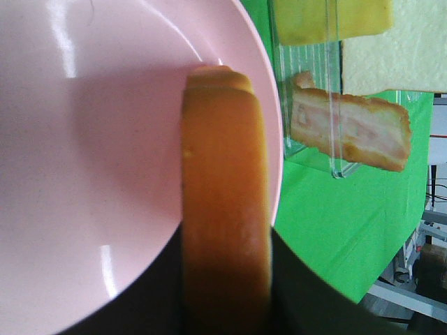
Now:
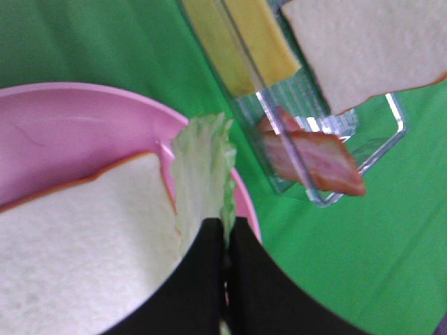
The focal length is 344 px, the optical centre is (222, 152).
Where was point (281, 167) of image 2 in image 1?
[304, 129]
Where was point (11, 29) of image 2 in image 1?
out of view
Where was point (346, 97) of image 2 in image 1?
[364, 83]
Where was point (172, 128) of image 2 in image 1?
[241, 46]
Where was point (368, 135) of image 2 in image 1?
hidden
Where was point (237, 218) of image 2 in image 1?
on the gripper
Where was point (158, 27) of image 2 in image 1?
out of view
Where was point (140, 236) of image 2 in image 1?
hidden
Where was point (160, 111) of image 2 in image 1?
[240, 21]
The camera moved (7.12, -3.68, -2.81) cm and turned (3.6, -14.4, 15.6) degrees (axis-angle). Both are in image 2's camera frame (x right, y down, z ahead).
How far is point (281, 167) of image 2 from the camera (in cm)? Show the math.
Same point in image 1: (304, 129)
Lens distortion: small
With the camera's turn undone = (304, 129) rotated by (-3.6, 14.4, -15.6) degrees = (394, 114)
Disparity in x = 394 - 281 = 113 px
Pixels from centre = 394 - 222 = 172 px
Depth = (focal length × move right - pixels from centre × move ahead) / disparity = (344 × 7.12 - 172 × (-2.81)) / 113 = (2449.28 - (-483.32)) / 113 = 2932.6 / 113 = 26.0 cm
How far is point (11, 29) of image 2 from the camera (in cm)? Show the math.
Same point in image 1: out of view, so can't triangulate
Depth by eye ≈ 19.3 cm
